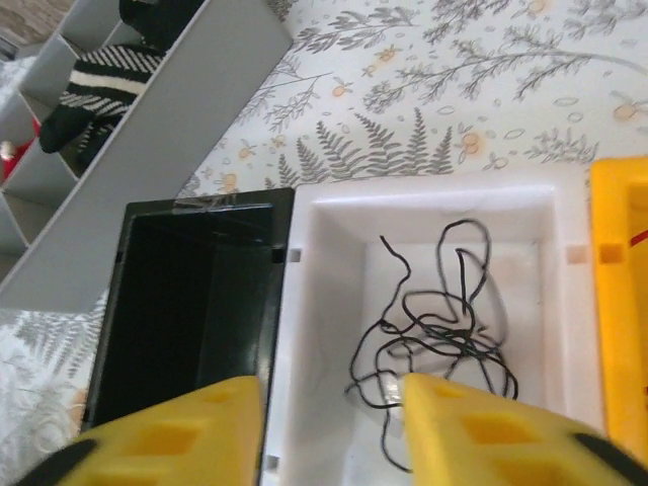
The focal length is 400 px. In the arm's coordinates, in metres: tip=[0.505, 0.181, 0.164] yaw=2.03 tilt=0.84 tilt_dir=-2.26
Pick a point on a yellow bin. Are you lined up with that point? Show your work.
Yellow bin: pixel (620, 304)
Going straight down, the gripper lands at: (436, 377)
Gap right in the image: about 0.075 m
Gap up in the image: about 0.024 m
Image right, in the arm's axes = (cos(yaw), sin(yaw)) = (cos(2.03), sin(2.03)) = (-0.443, 0.896)
Image up, in the arm's axes = (-sin(yaw), cos(yaw)) = (-0.896, -0.443)
Move = gap right * image right + gap up * image up = 0.075 * (-0.443, 0.896) + 0.024 * (-0.896, -0.443) = (-0.055, 0.057) m
Target = tip + move = (0.505, 0.181) + (-0.055, 0.057) = (0.450, 0.238) m
Length of the move = sqrt((-0.055)^2 + 0.057^2) = 0.079 m
Lined up (within 0.02 m)? 0.079 >= 0.02, so no
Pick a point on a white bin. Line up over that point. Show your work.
White bin: pixel (425, 191)
Going straight down, the gripper lands at: (436, 377)
Gap right in the image: about 0.015 m, ignoring height (the point only appears left of the landing spot because of the viewpoint)
Gap up in the image: about 0.076 m
Image right, in the arm's axes = (cos(yaw), sin(yaw)) = (cos(2.03), sin(2.03)) = (-0.443, 0.896)
Image up, in the arm's axes = (-sin(yaw), cos(yaw)) = (-0.896, -0.443)
Move = gap right * image right + gap up * image up = 0.015 * (-0.443, 0.896) + 0.076 * (-0.896, -0.443) = (-0.075, -0.020) m
Target = tip + move = (0.505, 0.181) + (-0.075, -0.020) = (0.430, 0.161) m
Length of the move = sqrt((-0.075)^2 + (-0.020)^2) = 0.078 m
Already lined up (within 0.02 m)? 0.078 >= 0.02, so no
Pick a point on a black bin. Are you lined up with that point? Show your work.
Black bin: pixel (203, 209)
Going straight down, the gripper lands at: (436, 377)
Gap right in the image: about -0.104 m
Gap up in the image: about 0.090 m
Image right, in the arm's axes = (cos(yaw), sin(yaw)) = (cos(2.03), sin(2.03)) = (-0.443, 0.896)
Image up, in the arm's axes = (-sin(yaw), cos(yaw)) = (-0.896, -0.443)
Move = gap right * image right + gap up * image up = -0.104 * (-0.443, 0.896) + 0.090 * (-0.896, -0.443) = (-0.035, -0.133) m
Target = tip + move = (0.505, 0.181) + (-0.035, -0.133) = (0.470, 0.048) m
Length of the move = sqrt((-0.035)^2 + (-0.133)^2) = 0.138 m
Lined up (within 0.02 m)? 0.138 >= 0.02, so no
